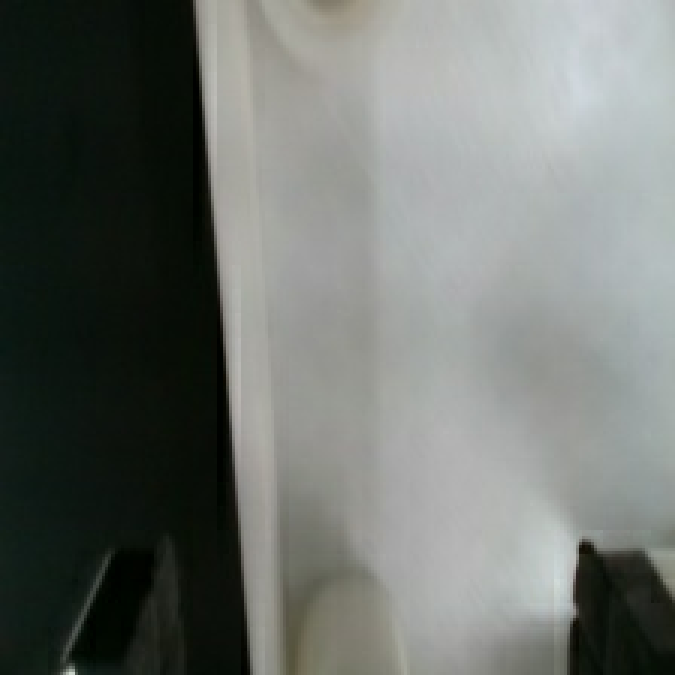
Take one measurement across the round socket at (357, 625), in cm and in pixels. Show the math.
Physical size ≈ 2.8 cm
Edge pixels: (302, 625), (393, 625)
Size in the image = 393 - 302 = 91 px
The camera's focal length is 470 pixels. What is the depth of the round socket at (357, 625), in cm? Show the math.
Distance = focal length · physical size / size in the image = 470 · 2.8 / 91 = 14.5 cm
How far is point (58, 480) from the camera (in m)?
0.136
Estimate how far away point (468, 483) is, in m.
0.145
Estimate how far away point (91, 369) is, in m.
0.130
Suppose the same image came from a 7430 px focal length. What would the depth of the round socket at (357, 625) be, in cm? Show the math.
Distance = focal length · physical size / size in the image = 7430 · 2.8 / 91 = 228.6 cm
